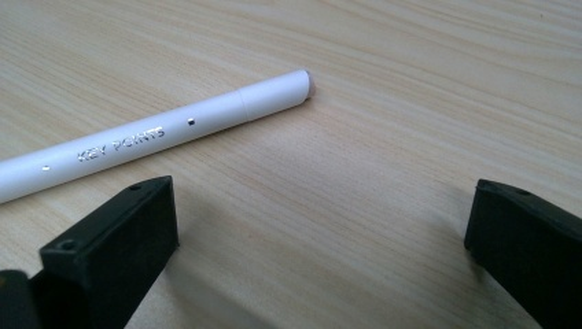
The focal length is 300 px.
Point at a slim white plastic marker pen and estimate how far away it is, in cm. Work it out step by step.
Position in the image: (41, 169)
Edge pixels: (148, 117), (159, 150)
Size in pixels = √((159 − 148)² + (150 − 117)²) = 35 px
Real size ≈ 1.2 cm
Depth = focal length × real size / size in pixels = 300 × 1.2 / 35 = 10.3 cm
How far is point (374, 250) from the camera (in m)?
0.10
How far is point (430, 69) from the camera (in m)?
0.13
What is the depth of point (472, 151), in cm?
11.2
